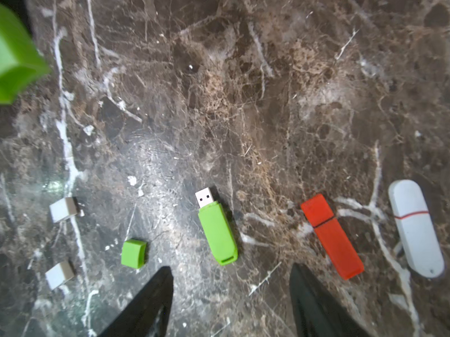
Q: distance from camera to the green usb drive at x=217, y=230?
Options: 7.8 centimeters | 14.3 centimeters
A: 14.3 centimeters
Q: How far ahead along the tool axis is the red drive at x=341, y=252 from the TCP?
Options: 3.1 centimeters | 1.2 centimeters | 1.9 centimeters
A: 3.1 centimeters
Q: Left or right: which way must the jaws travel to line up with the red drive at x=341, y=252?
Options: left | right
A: right
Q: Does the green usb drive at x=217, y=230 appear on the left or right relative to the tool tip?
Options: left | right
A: left
